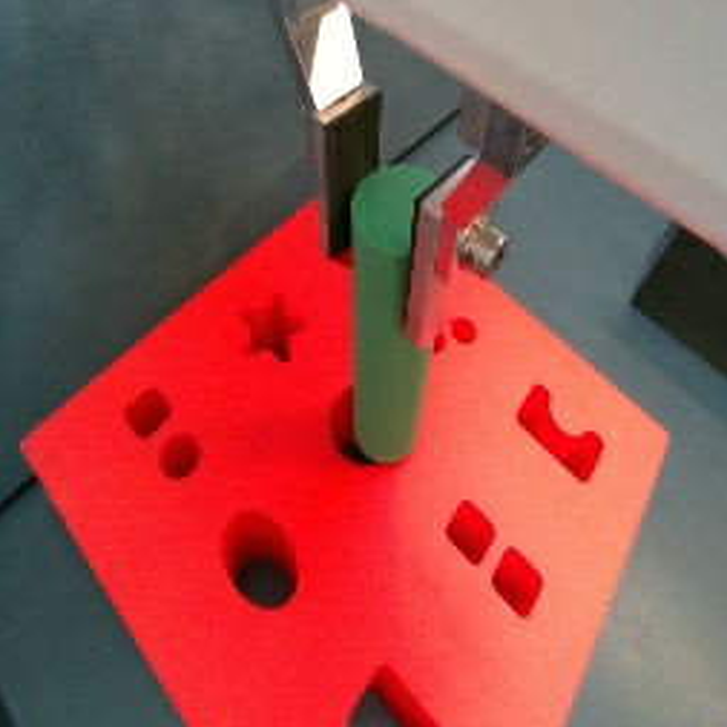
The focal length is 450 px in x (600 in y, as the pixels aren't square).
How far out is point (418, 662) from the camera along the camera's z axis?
0.586 feet

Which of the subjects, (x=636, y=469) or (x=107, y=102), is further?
(x=107, y=102)

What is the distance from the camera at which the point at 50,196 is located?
24.0 cm

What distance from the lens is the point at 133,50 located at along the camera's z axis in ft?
0.858

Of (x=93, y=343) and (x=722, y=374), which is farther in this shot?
(x=722, y=374)

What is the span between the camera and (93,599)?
220mm

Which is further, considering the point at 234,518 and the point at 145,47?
the point at 145,47

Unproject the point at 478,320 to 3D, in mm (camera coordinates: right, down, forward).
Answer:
(67, -19, 263)

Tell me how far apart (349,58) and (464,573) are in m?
0.158

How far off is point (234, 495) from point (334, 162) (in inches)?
4.81

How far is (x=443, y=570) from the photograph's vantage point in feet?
0.643

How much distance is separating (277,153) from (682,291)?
304mm

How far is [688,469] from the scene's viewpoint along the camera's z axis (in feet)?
0.964

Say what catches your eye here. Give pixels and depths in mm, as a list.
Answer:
- red board (372,613): 185 mm
- slim green peg (389,311): 148 mm

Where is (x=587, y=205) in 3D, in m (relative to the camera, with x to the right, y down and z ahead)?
(0.204, -0.108, 0.411)

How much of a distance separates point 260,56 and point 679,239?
1.013 feet

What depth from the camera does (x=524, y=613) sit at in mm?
201

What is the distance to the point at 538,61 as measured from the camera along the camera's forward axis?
6.5 centimetres
